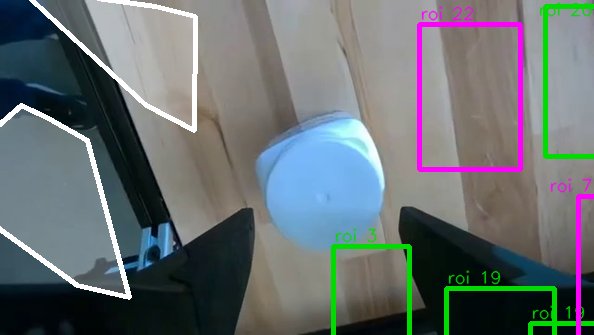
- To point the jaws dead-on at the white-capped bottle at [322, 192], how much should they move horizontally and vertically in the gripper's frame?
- 4 millimetres to the left, 13 millimetres up
